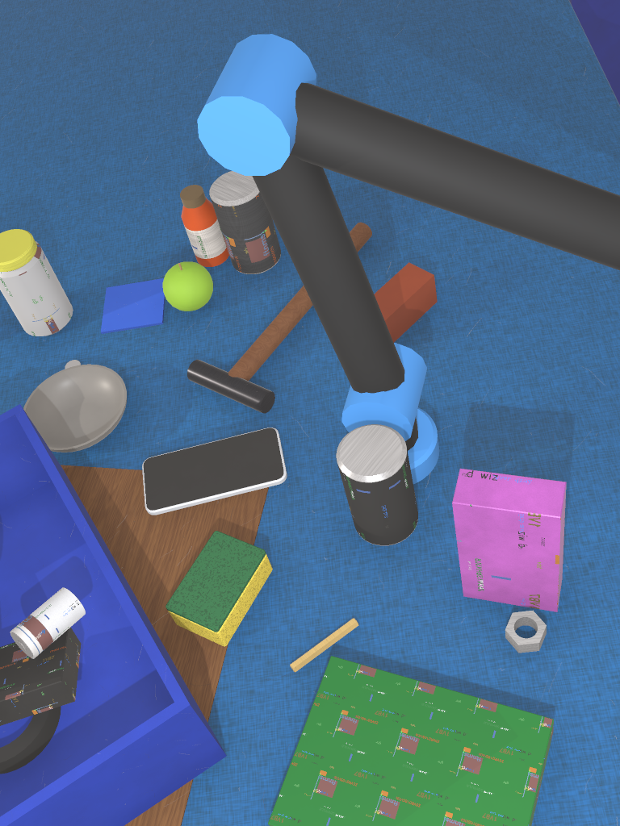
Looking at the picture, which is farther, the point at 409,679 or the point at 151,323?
the point at 151,323

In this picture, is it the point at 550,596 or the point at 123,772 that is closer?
the point at 123,772

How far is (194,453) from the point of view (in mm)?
1081

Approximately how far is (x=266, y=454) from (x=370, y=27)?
85.1 centimetres

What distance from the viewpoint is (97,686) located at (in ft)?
3.063

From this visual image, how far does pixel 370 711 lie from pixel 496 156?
0.473 meters

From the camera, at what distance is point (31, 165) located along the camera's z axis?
1.503 metres

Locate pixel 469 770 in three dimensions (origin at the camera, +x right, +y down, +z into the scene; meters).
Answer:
(0.130, 0.293, 0.797)

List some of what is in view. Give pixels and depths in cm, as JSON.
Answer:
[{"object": "bowl", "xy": [77, 406], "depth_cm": 116.5}, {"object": "hammer", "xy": [261, 349], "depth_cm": 114.3}]

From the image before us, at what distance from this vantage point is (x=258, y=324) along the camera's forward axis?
3.943 ft

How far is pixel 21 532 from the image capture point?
1.063 metres

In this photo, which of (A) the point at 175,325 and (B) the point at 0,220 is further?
(B) the point at 0,220

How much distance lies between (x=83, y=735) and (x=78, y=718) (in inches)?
0.71

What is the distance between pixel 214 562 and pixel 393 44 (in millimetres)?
952

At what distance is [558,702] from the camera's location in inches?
33.45

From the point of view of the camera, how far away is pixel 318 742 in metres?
0.834

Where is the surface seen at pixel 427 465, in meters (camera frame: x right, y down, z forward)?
(0.121, 0.054, 1.003)

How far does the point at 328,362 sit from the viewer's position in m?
1.143
